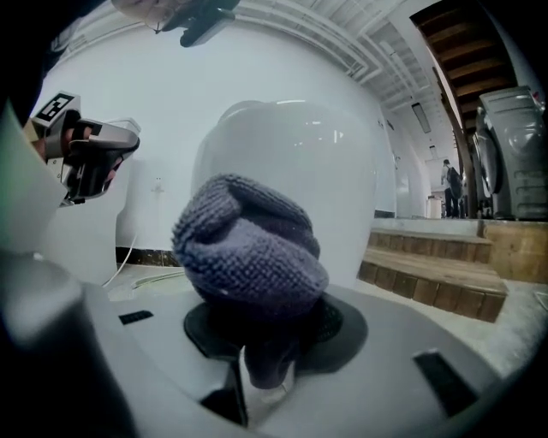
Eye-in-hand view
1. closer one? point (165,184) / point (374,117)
point (165,184)
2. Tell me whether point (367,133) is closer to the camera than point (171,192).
no
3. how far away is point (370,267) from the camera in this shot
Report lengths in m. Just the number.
0.500
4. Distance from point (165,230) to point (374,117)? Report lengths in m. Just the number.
2.775
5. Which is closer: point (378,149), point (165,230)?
point (165,230)
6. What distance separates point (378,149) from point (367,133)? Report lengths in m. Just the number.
0.292
